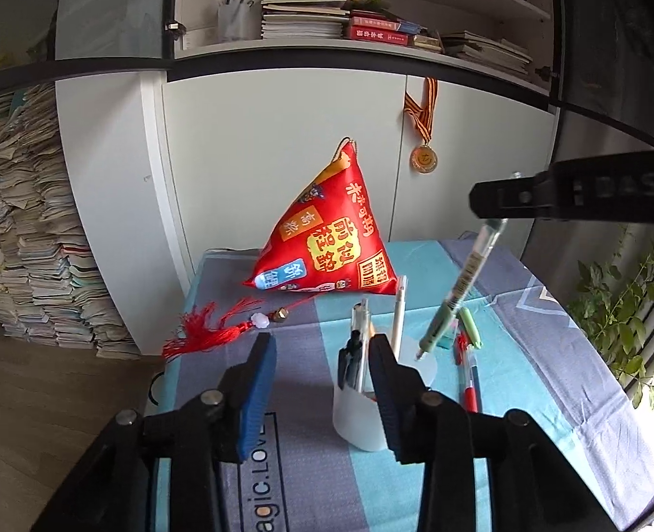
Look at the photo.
depth from camera for pixel x=331, y=315

370 millimeters

Range to pixel x=351, y=457?

222 millimeters

Which is the closer of the two, pixel x=511, y=405 or pixel x=280, y=42?

pixel x=511, y=405

Which sits further from the lens, pixel x=415, y=210 or pixel x=362, y=410?

pixel x=415, y=210

Report the depth value at pixel x=356, y=445.

228 millimeters

Now find how far pixel x=351, y=457 is from pixel x=356, y=445.

12 millimeters

